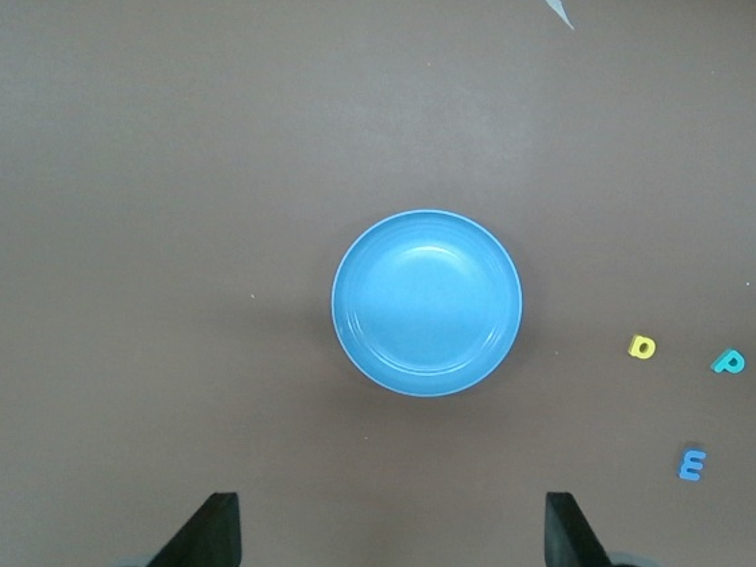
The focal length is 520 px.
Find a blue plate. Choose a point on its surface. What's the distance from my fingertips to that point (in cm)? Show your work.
Where the fingertips would meet: pixel (394, 504), depth ≈ 16.4 cm
Blue plate: pixel (427, 285), depth ≈ 55.2 cm
Ahead = object depth − fingertip depth = 55.2 − 16.4 = 38.8 cm
Right of the fingertips ≈ 1.1 cm
Down from the fingertips ≈ -8.6 cm
Total distance = √(ahead² + right² + down²) = √(38.8² + 1.1² + (-8.6)²) = 39.8 cm
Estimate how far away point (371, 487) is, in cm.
60.0
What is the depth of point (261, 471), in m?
0.60
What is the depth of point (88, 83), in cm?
51.9
